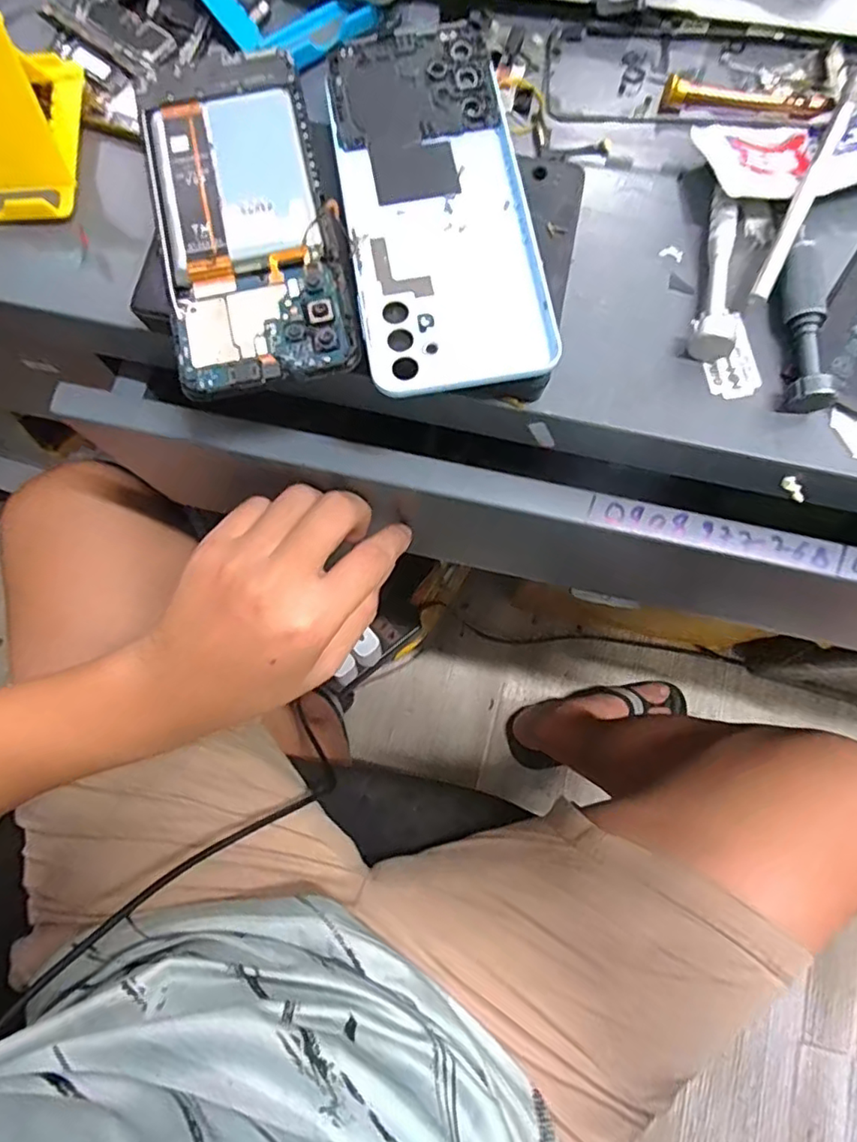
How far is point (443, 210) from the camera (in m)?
0.246
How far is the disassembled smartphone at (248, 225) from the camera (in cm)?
24.7
